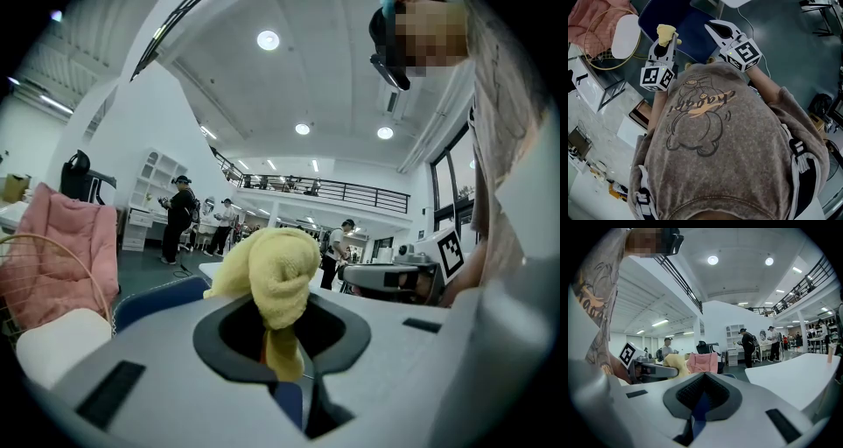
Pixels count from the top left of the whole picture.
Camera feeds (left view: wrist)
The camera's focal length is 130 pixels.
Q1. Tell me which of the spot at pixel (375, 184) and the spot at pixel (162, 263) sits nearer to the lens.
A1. The spot at pixel (162, 263).

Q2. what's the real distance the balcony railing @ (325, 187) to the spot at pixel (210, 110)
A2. 21.1 feet.

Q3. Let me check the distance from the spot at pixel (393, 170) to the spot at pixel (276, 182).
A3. 17.7 feet.

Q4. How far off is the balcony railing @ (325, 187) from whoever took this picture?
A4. 17.4 feet.

